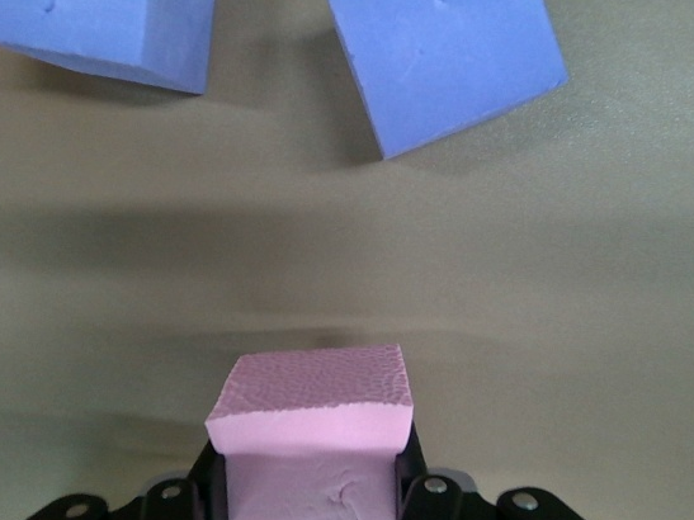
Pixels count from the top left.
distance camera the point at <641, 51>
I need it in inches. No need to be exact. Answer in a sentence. The estimated depth of the point at <641, 51> from the camera is 8 inches.
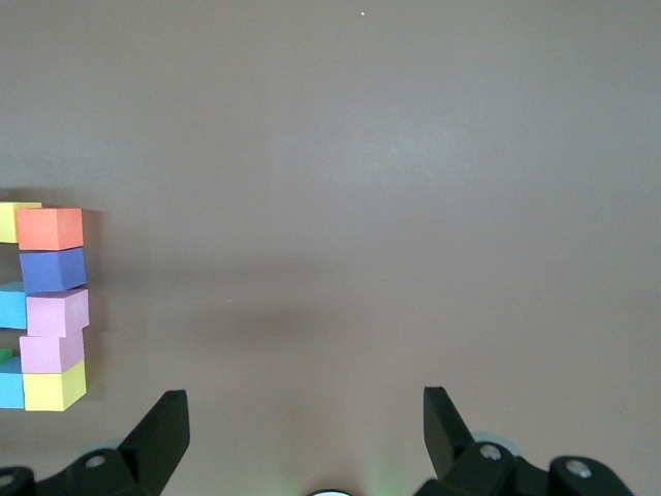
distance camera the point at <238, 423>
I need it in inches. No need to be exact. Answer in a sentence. The estimated depth of the point at <238, 423> from the camera is 27 inches.
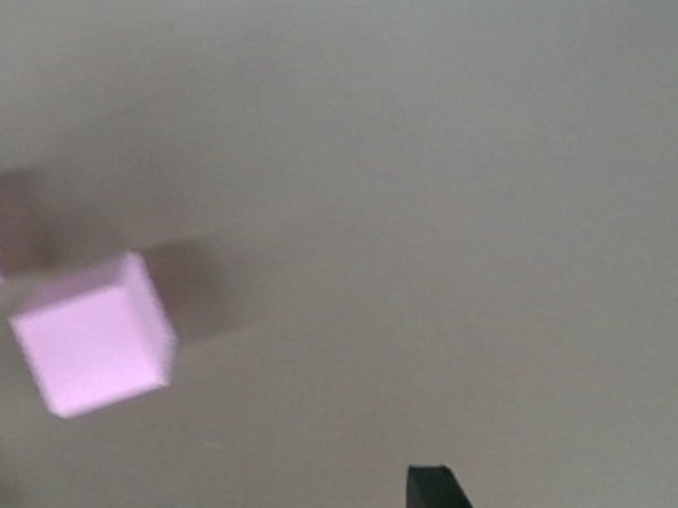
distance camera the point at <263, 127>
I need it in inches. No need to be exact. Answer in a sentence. The estimated depth of the point at <263, 127> from the camera is 19 inches.
